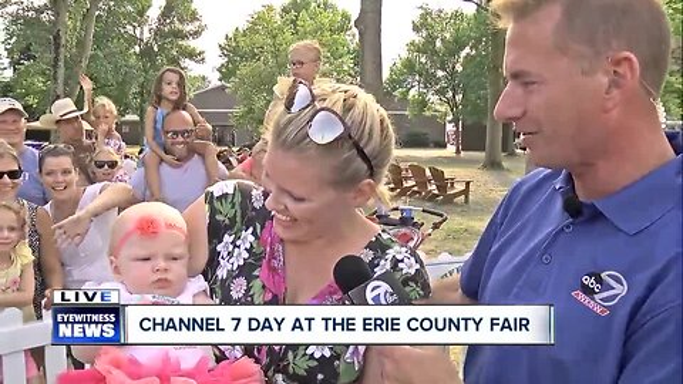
[request] Say the depth of the handheld microphone. I need it in metres.
[reply] about 1.87 m
[request] Between the spot at (x=252, y=245) and the handheld microphone seen at (x=367, y=283), what's the distance (metres)?
[reply] about 0.53 m
[request] How far is the microphone windscreen from me, looking through this camera (metres)?
[reply] about 2.07 m
[request] In this picture, how far from the camera is the spot at (x=252, y=245) (metres)?
[reply] about 2.35 m
[request] Estimate depth: the spot at (x=635, y=192). I need it in metres.
[reply] about 1.92 m
[request] Camera-to-spot at (x=623, y=56) range (metres)?
[reply] about 1.85 m
